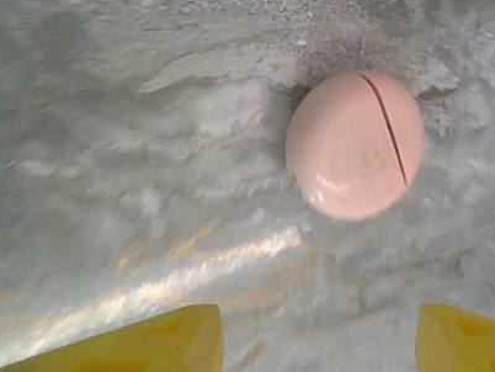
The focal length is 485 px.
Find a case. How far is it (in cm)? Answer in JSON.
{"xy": [356, 146], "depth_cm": 14.9}
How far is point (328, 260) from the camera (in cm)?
18.1
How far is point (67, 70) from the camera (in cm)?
12.5
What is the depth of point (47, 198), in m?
0.129
